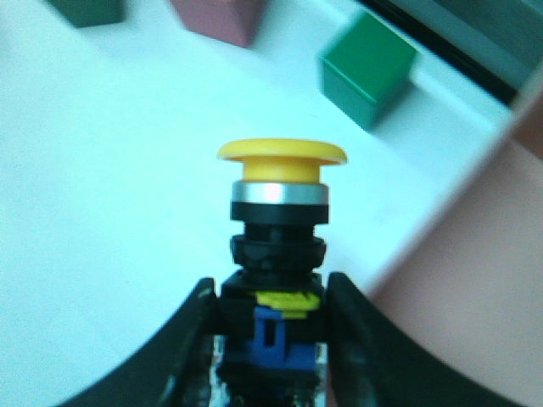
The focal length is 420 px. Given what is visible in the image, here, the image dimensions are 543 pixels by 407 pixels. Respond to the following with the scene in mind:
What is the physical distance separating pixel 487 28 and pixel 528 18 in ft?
0.101

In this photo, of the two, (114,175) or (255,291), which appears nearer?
(255,291)

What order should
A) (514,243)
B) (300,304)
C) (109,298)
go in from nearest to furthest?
(300,304) → (514,243) → (109,298)

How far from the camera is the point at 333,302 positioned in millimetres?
101

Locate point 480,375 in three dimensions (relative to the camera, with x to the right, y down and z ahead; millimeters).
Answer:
(138, 119, 275)

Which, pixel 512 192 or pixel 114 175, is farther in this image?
pixel 114 175

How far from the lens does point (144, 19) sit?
0.356m

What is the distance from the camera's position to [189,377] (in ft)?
0.233

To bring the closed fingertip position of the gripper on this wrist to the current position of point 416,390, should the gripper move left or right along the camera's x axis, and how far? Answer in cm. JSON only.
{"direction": "right", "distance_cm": 1.9}

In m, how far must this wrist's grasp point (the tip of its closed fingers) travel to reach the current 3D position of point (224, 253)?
0.201

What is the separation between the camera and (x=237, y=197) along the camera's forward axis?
0.344ft

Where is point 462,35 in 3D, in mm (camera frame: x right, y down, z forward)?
(137, -112, 298)

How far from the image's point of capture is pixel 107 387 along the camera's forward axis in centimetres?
6.5

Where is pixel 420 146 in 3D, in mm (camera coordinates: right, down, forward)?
(113, -35, 314)

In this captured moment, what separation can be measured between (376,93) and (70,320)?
10.76 inches

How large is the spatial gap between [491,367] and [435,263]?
7.4 cm

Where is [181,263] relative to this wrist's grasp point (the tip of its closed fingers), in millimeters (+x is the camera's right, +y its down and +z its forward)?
(-68, 20, 199)

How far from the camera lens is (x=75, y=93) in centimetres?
35.1

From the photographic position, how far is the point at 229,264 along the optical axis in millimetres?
311

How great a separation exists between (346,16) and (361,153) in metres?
0.113

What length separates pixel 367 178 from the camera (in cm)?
31.3

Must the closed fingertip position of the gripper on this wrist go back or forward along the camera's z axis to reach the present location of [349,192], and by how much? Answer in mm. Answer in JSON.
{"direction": "forward", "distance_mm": 196}

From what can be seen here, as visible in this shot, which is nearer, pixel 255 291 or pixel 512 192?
pixel 255 291

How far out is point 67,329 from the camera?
1.029 ft

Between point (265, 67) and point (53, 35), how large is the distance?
189 mm

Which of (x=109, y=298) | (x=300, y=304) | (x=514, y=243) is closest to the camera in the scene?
(x=300, y=304)

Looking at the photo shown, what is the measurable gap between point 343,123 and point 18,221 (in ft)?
0.879
